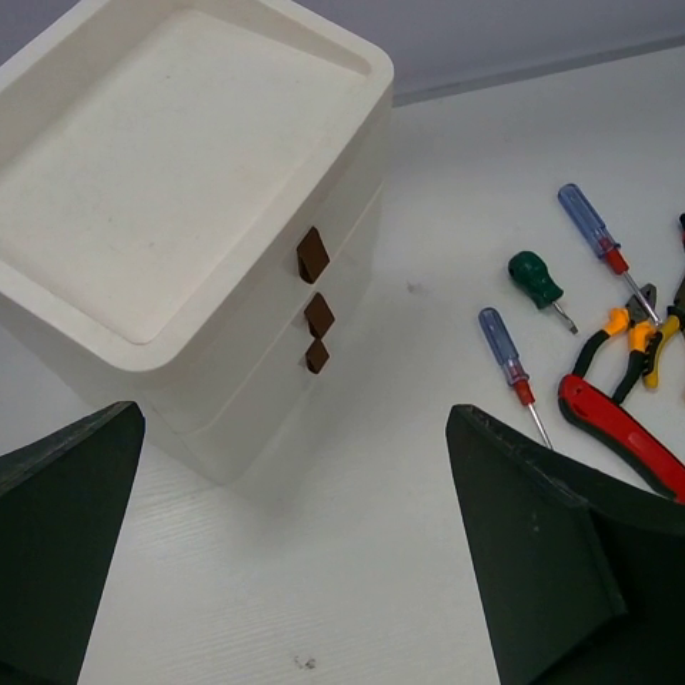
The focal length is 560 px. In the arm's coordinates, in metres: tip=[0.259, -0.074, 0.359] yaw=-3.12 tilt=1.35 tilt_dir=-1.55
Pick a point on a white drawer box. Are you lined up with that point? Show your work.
White drawer box: pixel (376, 66)
Spot straight below the gripper: (315, 564)
Offset right in the image ≈ 0.042 m
Offset up in the image ≈ 0.274 m
Image right, in the arm's axes = (cos(yaw), sin(yaw)) = (cos(-3.12), sin(-3.12)) = (-1.000, -0.022)
Image up, in the arm's axes = (-sin(yaw), cos(yaw)) = (0.022, -1.000)
Move = offset right × image right + offset up × image up = 0.042 × (-1.000, -0.022) + 0.274 × (0.022, -1.000) = (-0.036, -0.275) m
Goal = tip + move = (0.259, -0.074) + (-0.036, -0.275) = (0.223, -0.349) m
Length of the move = √((-0.036)² + (-0.275)²) = 0.277 m
Lined up (within 0.02 m)? 0.277 ≥ 0.02, so no
